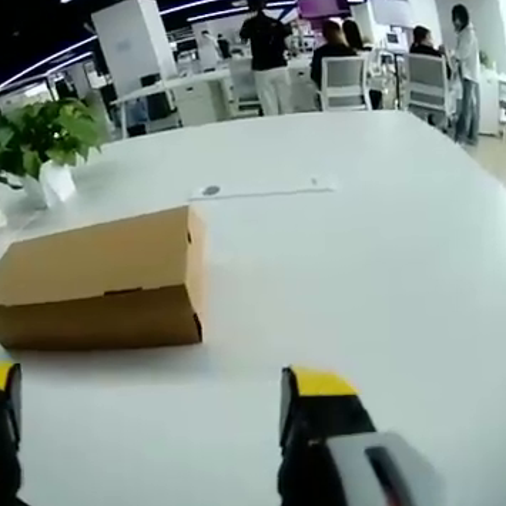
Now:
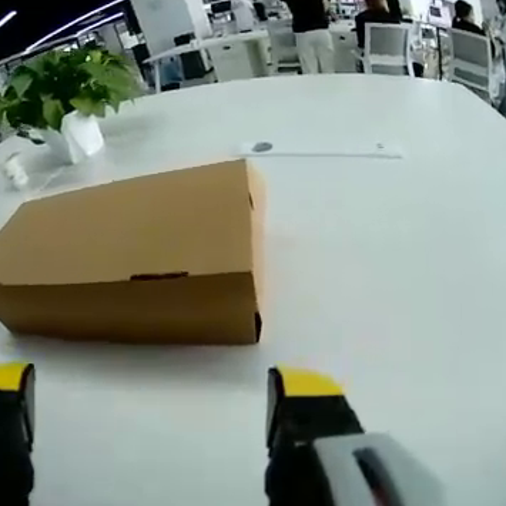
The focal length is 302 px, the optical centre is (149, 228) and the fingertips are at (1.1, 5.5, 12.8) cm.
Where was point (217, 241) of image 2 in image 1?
[163, 266]
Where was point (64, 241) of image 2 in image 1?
[52, 272]
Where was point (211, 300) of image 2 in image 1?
[159, 308]
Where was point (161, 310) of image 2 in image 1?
[124, 318]
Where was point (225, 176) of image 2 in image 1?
[173, 219]
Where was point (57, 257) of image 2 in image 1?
[47, 284]
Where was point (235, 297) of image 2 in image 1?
[177, 305]
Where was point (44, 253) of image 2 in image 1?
[37, 281]
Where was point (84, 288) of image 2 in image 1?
[68, 304]
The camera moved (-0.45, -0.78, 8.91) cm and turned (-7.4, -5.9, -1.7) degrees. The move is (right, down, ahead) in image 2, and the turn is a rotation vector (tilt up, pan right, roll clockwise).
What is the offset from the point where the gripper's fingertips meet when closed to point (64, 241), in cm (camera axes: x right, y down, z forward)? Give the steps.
Match in image 1: (52, 272)
Lens distortion: too large to triangulate
Depth ≈ 27.0 cm
Right of the camera ≈ -7.8 cm
Down from the camera ≈ 1.2 cm
Offset = (right, down, depth) - fingertips = (-7.8, 1.2, 27.0) - (1.1, 5.5, 12.8) = (-8.9, -4.3, 14.2) cm
Would closing now pinch that exact spot? no
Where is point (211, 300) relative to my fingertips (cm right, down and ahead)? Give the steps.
Match in image 1: (159, 308)
Lens distortion: small
Without the rotation = (159, 308) rotated by (7.4, 5.9, 1.7) degrees = (188, 269)
Parallax in y = 269 - 300 = -31 px
Pixels from centre = 269 - 228 = 41 px
Depth = (focal length × move down - pixels from centre × move ahead) / parallax = (302 × (-0.78) - 41 × 8.91) / (-31) = (-235.56 - 365.31) / (-31) = -600.87 / (-31) = 19.4 cm
Right of the camera ≈ 4.1 cm
Down from the camera ≈ 4.8 cm
Offset = (right, down, depth) - fingertips = (4.1, 4.8, 19.4) - (1.1, 5.5, 12.8) = (3.0, -0.7, 6.6) cm
Would closing now pinch that exact spot? no
